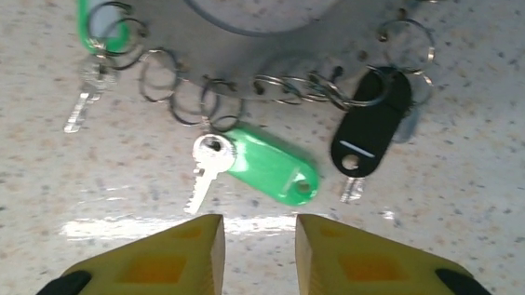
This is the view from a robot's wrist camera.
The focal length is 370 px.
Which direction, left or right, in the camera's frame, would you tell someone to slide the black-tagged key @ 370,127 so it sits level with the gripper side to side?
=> left
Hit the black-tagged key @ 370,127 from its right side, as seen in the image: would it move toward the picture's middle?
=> yes
